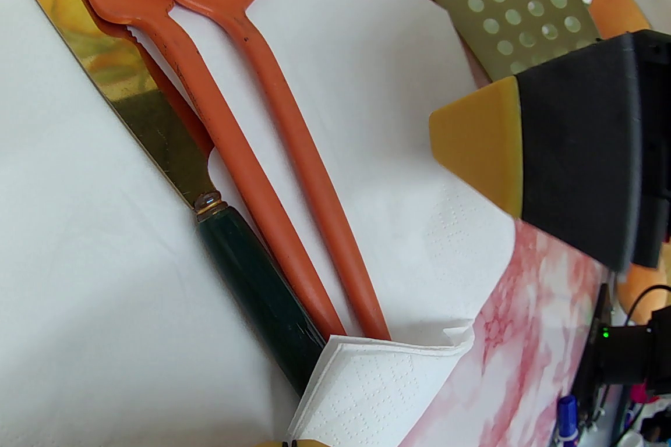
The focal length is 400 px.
Would the fingertips undershoot the level of the utensils at (262, 194) were the gripper moved 1 centimeter forward along its axis?
Yes

gripper left or right of the paper napkin at (42, 252)?
Right

In terms of the image's left and right, which way does the paper napkin at (42, 252) go to reach the utensils at (262, 194)?
Right

which vertical way in the frame should the gripper move to stay clear of the paper napkin at (42, 252)?
Down

